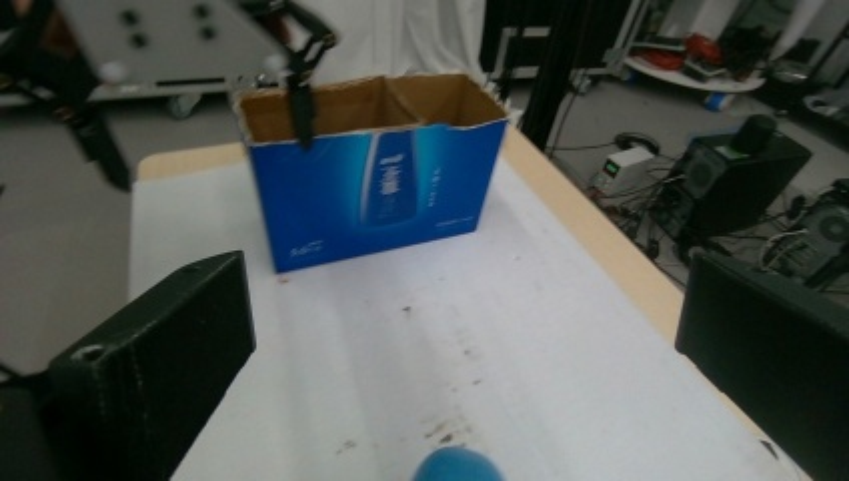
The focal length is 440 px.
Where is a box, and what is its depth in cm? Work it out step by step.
Pixel: (367, 195)
Edge pixels: (257, 183), (504, 131)
Apparent span = √((504 - 257)² + (183 - 131)²) = 252 px
True span ≈ 24.2 cm
Distance = focal length · true span / apparent span = 440 · 24.2 / 252 = 42.3 cm
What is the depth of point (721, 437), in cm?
38.5
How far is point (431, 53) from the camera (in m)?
1.65
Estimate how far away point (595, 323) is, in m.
0.46
